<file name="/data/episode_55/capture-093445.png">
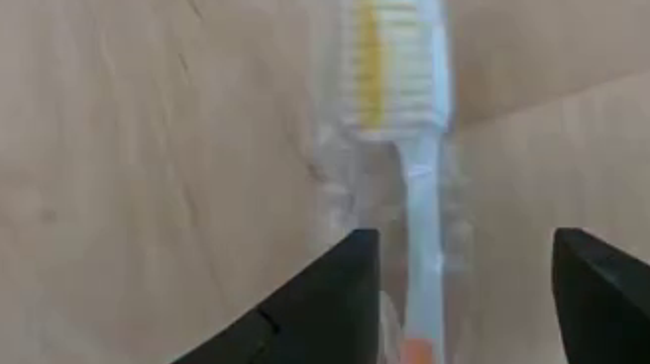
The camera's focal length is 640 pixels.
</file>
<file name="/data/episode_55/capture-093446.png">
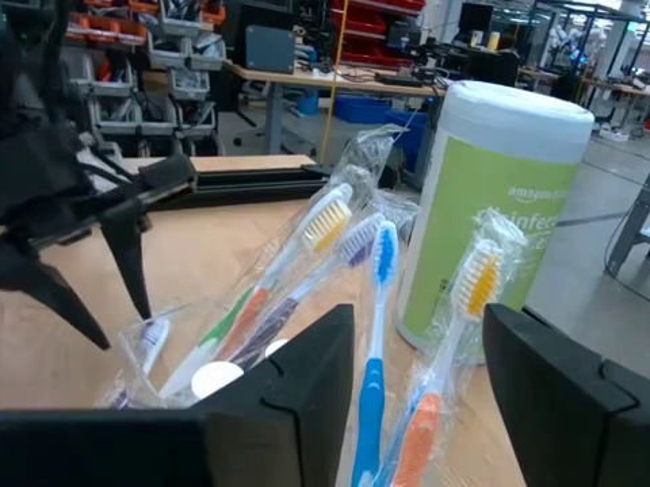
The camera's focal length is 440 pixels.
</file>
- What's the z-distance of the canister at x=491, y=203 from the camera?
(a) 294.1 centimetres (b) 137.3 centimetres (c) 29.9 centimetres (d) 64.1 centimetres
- (c) 29.9 centimetres
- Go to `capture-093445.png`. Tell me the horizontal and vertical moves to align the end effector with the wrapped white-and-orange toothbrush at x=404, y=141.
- left 1.0 centimetres, then up 1.4 centimetres
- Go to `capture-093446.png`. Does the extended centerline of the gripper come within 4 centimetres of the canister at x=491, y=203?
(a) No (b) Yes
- (a) No
